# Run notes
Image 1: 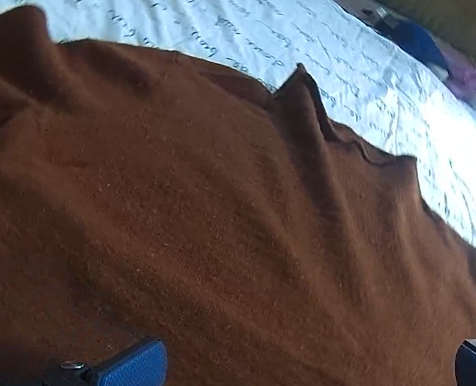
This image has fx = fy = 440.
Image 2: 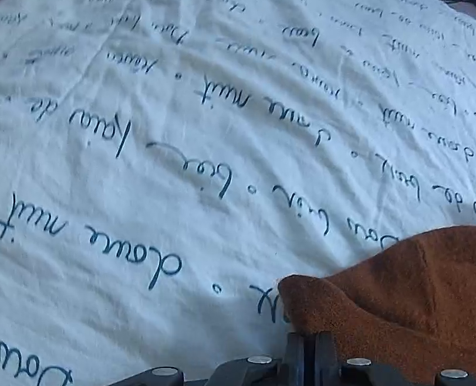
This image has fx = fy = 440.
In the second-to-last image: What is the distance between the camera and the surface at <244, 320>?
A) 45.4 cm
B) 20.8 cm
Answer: B
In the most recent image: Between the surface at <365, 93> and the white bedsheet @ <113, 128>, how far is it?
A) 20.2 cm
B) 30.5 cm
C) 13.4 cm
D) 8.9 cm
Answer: A
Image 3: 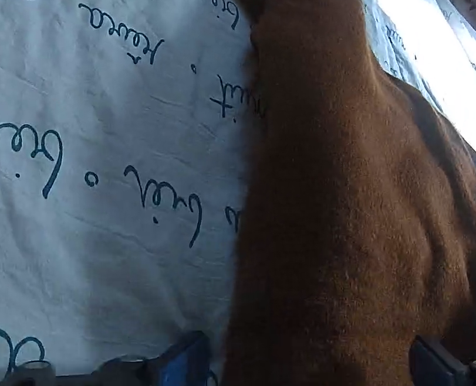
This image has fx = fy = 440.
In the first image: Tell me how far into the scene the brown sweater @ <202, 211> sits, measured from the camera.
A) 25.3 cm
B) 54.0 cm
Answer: A
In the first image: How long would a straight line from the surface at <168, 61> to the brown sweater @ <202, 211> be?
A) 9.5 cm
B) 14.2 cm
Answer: B
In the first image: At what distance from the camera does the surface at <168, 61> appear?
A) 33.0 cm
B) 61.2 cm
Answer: A
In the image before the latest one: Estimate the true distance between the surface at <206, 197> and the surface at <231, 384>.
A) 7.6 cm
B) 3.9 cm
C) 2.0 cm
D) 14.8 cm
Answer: D
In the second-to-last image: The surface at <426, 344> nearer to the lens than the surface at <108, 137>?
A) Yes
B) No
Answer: A
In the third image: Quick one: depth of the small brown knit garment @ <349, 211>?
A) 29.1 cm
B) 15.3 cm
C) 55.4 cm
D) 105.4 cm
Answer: B
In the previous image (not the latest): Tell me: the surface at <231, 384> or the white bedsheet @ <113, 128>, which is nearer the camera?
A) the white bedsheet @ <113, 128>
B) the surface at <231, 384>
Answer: B
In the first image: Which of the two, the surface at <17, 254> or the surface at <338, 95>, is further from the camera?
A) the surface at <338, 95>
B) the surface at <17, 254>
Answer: A
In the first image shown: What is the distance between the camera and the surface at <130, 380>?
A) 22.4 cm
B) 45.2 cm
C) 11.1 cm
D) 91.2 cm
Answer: C
